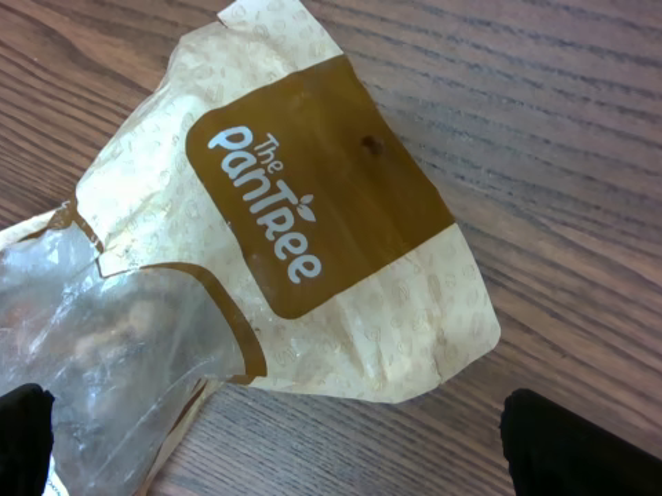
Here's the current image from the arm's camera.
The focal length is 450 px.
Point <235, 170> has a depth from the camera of 131 millimeters.
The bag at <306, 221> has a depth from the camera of 130 millimeters.
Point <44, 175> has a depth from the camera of 180 millimeters.
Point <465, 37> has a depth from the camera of 161 millimeters.
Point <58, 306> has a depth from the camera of 147 millimeters.
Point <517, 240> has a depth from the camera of 169 millimeters.
